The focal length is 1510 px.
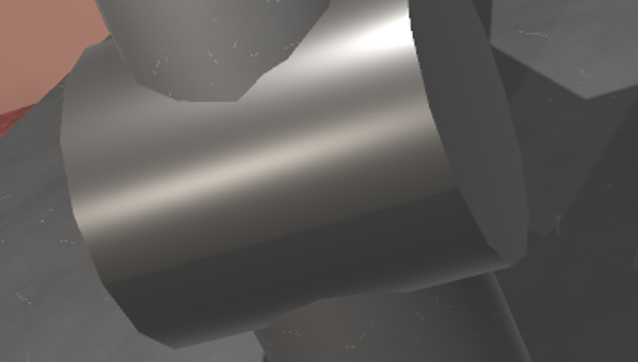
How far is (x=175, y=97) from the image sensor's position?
1.313 feet

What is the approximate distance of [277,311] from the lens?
1.387 feet

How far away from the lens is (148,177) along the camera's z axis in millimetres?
401

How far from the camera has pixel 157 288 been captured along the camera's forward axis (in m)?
0.412

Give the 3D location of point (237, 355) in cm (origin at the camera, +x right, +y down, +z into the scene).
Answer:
(-4.1, 8.7, 75.3)

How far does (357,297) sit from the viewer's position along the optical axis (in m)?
0.418

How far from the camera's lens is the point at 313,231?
394 mm

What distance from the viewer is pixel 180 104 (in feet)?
1.311

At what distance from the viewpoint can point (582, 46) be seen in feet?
2.957

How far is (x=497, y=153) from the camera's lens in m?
0.431
